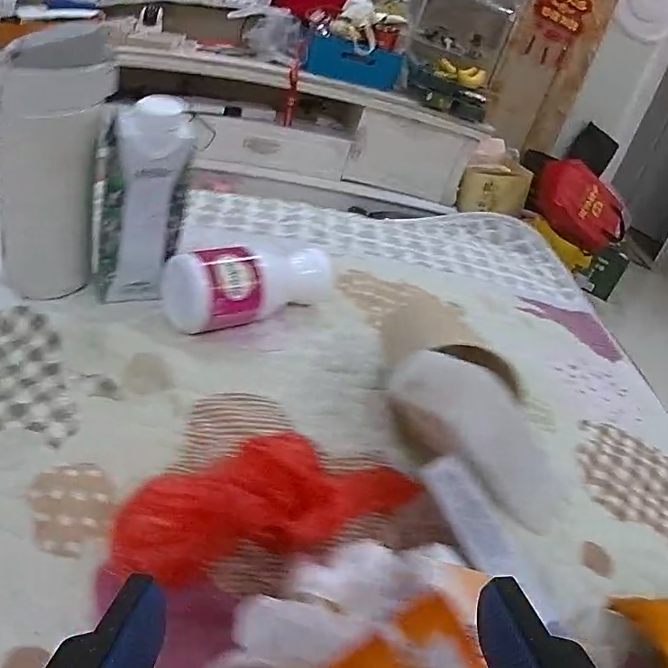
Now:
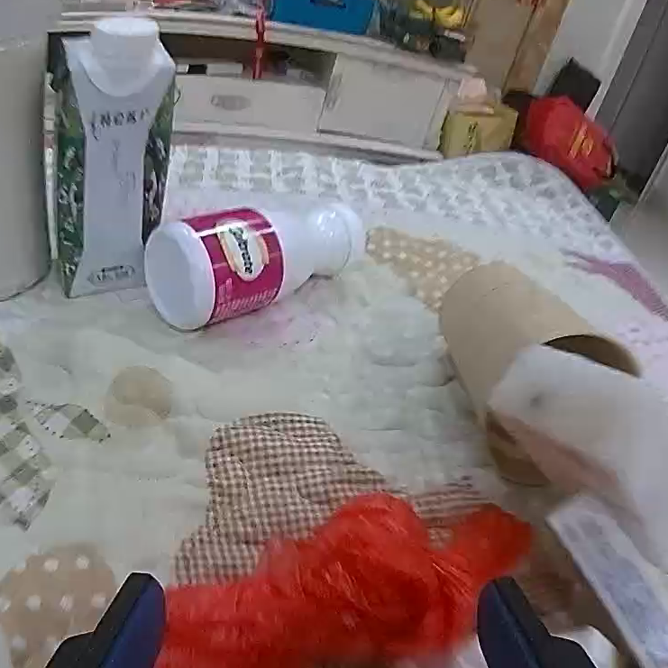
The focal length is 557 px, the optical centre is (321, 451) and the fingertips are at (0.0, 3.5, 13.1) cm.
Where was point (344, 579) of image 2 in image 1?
[257, 471]
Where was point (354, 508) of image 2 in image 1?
[272, 436]
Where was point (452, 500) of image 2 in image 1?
[362, 463]
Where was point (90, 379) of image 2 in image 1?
[114, 358]
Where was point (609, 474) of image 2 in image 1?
[456, 433]
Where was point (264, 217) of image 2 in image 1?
[255, 255]
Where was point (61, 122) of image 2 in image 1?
[110, 172]
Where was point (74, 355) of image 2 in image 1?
[103, 341]
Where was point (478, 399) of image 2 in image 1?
[395, 396]
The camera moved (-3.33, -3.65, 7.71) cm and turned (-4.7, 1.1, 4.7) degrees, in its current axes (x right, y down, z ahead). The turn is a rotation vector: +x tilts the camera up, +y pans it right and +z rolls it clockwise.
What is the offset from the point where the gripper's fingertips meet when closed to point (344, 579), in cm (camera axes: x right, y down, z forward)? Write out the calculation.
Same point in image 1: (257, 471)
Lens distortion: small
Corrected for the turn = (257, 471) rotated by (4.7, -1.1, -4.7) degrees = (246, 431)
Parallax in y = 431 - 579 = -148 px
Pixels from centre = 431 - 451 = -20 px
Depth = (focal length * move down - pixels from centre * move ahead) / parallax = (557 * (-3.65) - (-20) * 7.71) / (-148) = (-2033.05 - (-154.2)) / (-148) = -1878.85 / (-148) = 12.7 cm
Right of the camera = (x - centre x) * depth / focal length = (344 - 321) * 12.7 / 557 = 0.5 cm
Down from the camera = (y - centre y) * depth / focal length = (579 - 451) * 12.7 / 557 = 2.9 cm
Offset = (right, down, depth) - fingertips = (0.5, 2.9, 12.7) - (0.0, 3.5, 13.1) = (0.5, -0.6, -0.4) cm
Between the fingers? yes
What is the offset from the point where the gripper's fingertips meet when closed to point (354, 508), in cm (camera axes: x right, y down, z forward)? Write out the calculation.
Same point in image 1: (272, 436)
Lens distortion: small
Corrected for the turn = (272, 436) rotated by (4.7, -1.1, -4.7) degrees = (258, 395)
Parallax in y = 395 - 508 = -113 px
Pixels from centre = 395 - 451 = -56 px
Depth = (focal length * move down - pixels from centre * move ahead) / parallax = (557 * (-3.65) - (-56) * 7.71) / (-113) = (-2033.05 - (-431.76)) / (-113) = -1601.29 / (-113) = 14.2 cm
Right of the camera = (x - centre x) * depth / focal length = (354 - 321) * 14.2 / 557 = 0.8 cm
Down from the camera = (y - centre y) * depth / focal length = (508 - 451) * 14.2 / 557 = 1.5 cm
Offset = (right, down, depth) - fingertips = (0.8, 1.5, 14.2) - (0.0, 3.5, 13.1) = (0.8, -2.0, 1.1) cm
Between the fingers? no
